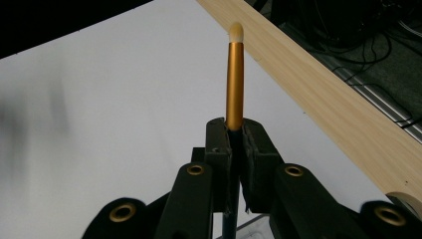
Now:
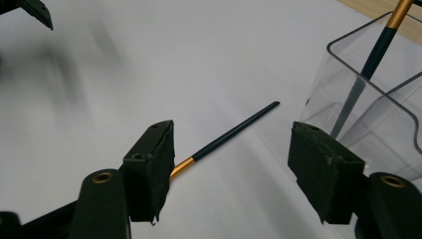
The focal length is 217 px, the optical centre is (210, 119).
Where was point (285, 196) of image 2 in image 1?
out of view
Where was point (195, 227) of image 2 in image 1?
out of view
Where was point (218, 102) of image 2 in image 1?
hidden
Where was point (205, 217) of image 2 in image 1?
out of view
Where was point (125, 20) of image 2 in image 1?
[84, 82]
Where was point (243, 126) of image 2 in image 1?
out of view
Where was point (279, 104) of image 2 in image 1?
hidden
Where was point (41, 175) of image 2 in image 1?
out of view
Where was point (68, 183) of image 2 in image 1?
out of view
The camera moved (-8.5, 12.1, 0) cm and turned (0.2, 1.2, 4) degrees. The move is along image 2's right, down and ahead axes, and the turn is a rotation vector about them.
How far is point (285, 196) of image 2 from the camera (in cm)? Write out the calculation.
In image 1: out of view, so can't triangulate
Depth ≈ 18.6 cm
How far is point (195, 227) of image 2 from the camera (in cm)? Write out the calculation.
In image 1: out of view, so can't triangulate
Depth ≈ 18.4 cm
